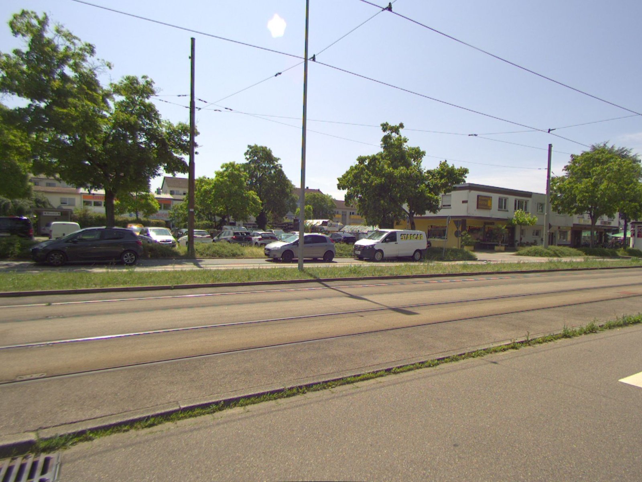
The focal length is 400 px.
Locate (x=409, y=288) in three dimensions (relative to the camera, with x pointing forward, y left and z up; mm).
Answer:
(10705, -2408, -1237)

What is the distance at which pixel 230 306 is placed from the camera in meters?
7.43

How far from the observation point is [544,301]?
942 centimetres

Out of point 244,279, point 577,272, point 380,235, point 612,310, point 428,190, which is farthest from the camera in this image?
point 428,190

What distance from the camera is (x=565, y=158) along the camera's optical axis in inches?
1795

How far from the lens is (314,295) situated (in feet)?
30.3

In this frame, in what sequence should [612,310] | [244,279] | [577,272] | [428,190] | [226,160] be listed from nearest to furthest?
[612,310], [244,279], [577,272], [428,190], [226,160]

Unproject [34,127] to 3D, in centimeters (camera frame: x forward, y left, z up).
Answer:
(1688, 1214, 459)

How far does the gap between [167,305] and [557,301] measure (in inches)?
353

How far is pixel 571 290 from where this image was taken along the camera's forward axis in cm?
1138

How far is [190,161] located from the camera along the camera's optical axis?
20683mm

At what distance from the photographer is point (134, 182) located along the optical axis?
759 inches

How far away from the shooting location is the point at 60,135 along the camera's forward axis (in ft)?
57.7

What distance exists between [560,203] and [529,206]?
3758 millimetres

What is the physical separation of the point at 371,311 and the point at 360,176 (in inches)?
862

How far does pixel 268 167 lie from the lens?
2422 inches

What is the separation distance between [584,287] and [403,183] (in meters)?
15.1

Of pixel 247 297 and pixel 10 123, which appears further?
pixel 10 123

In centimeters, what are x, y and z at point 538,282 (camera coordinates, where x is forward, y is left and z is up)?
(1287, -711, -132)

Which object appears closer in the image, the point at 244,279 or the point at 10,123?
the point at 244,279

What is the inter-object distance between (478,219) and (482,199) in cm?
383

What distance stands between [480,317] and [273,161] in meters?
54.9

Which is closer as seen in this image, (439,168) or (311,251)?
(311,251)
